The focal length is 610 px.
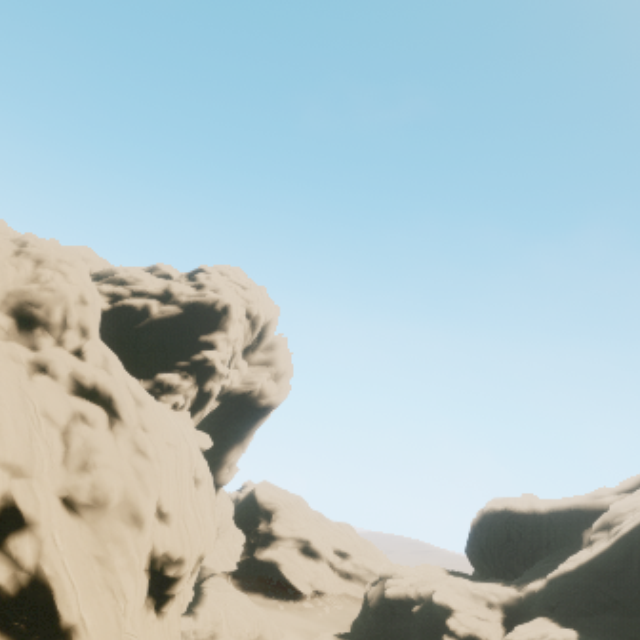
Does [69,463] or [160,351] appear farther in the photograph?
[160,351]

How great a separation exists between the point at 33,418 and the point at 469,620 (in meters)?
49.9

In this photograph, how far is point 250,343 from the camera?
68575 millimetres

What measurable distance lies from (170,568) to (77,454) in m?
8.80

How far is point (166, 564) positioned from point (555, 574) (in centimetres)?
4618

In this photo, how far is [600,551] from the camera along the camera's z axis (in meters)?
62.0

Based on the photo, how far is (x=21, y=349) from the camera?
1465 inches

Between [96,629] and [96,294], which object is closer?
[96,629]

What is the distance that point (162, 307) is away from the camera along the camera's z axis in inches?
2207

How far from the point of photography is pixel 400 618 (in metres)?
71.5

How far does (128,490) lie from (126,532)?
252 centimetres

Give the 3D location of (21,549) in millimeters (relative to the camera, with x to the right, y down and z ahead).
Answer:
(-13898, 10738, 26278)

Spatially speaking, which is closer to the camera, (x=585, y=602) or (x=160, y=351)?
(x=160, y=351)

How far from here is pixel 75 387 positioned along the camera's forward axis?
1420 inches

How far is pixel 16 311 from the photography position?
39.0 m

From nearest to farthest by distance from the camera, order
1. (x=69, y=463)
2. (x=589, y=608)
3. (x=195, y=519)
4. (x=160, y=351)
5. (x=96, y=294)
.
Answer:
(x=69, y=463), (x=195, y=519), (x=96, y=294), (x=160, y=351), (x=589, y=608)

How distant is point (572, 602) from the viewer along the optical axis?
5919 cm

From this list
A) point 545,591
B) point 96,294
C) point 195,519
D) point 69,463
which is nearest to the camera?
point 69,463

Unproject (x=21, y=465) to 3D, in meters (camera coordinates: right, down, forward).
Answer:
(-15.09, 7.45, 28.96)

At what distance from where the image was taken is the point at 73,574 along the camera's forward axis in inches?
1040

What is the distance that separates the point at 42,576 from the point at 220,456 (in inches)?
1730

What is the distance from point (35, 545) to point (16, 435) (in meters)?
5.92

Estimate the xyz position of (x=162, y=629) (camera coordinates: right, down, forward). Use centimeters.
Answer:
(-935, 1839, 3356)
